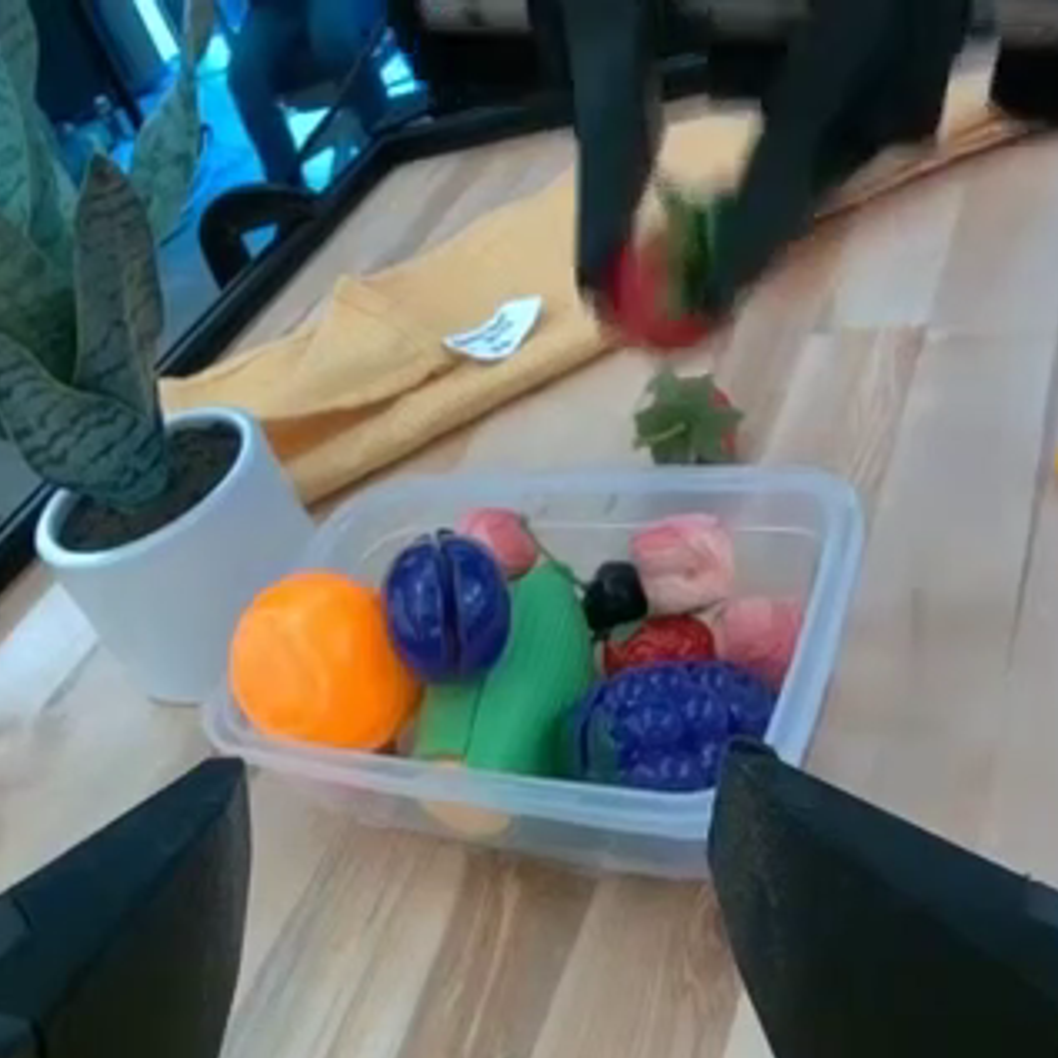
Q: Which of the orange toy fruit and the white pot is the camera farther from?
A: white pot
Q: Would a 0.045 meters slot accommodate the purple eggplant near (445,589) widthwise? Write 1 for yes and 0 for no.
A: 1
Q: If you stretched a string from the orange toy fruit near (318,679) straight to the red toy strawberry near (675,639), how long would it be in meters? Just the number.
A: 0.099
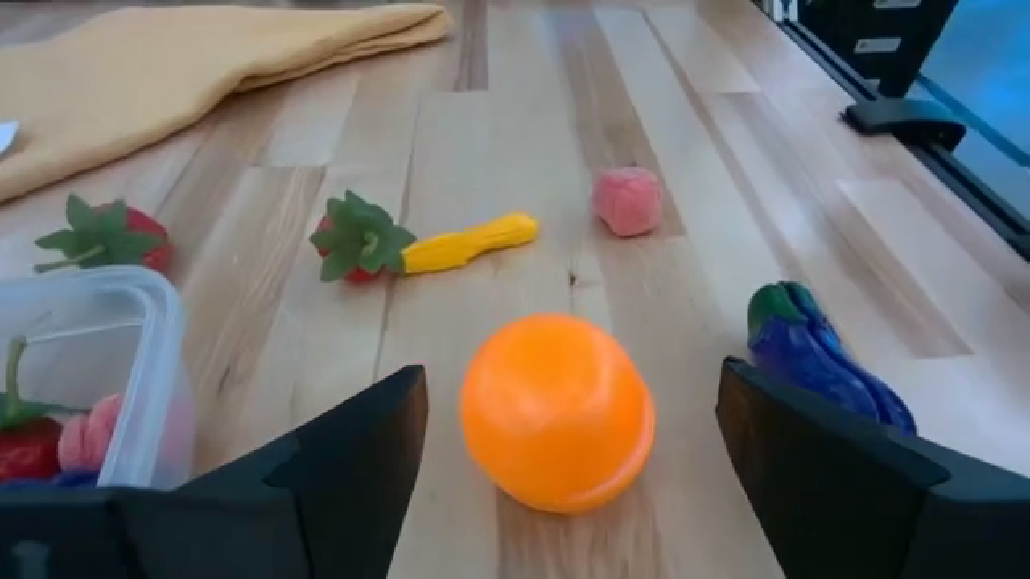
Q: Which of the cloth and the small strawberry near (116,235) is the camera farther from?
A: cloth
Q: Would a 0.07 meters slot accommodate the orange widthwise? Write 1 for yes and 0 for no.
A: 1
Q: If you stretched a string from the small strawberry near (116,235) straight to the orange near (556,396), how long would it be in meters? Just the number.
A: 0.192
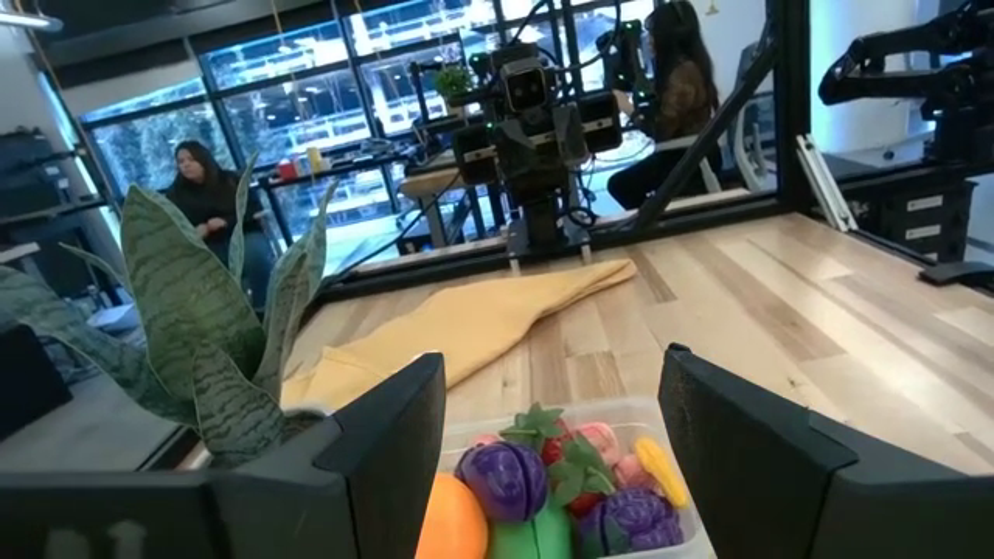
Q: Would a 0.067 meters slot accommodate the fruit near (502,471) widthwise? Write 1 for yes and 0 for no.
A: 1
